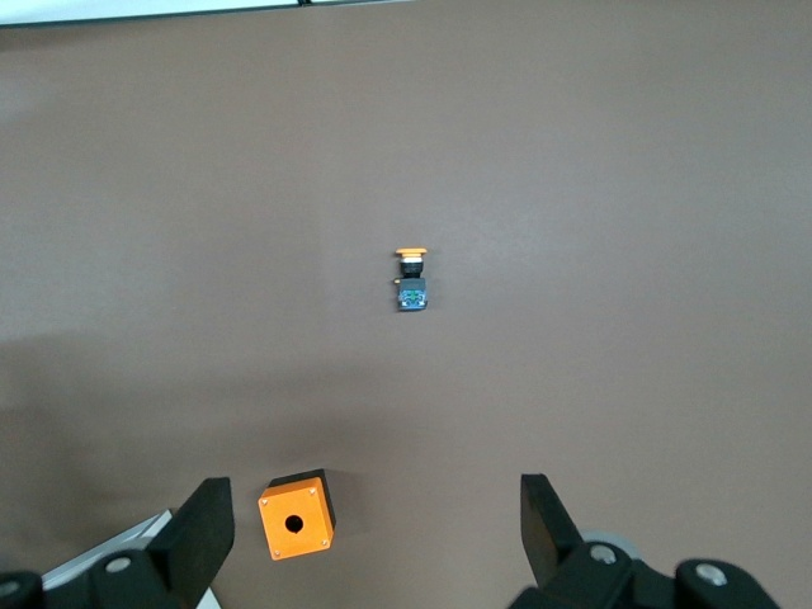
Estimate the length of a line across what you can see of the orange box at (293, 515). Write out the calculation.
True size ≈ 8.2 cm
Opposite edges: (263, 522), (331, 507)
Size in the image = sqrt((331 - 263)^2 + (522 - 507)^2) = 70 px
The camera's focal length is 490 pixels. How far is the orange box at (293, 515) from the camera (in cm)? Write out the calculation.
Distance from the camera = focal length * true size / size in the image = 490 * 8.2 / 70 = 57.4 cm
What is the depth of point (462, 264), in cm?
63.3
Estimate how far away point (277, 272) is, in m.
0.631
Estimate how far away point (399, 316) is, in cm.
63.6
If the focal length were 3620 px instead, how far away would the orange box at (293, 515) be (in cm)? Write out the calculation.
Distance from the camera = focal length * true size / size in the image = 3620 * 8.2 / 70 = 424.1 cm
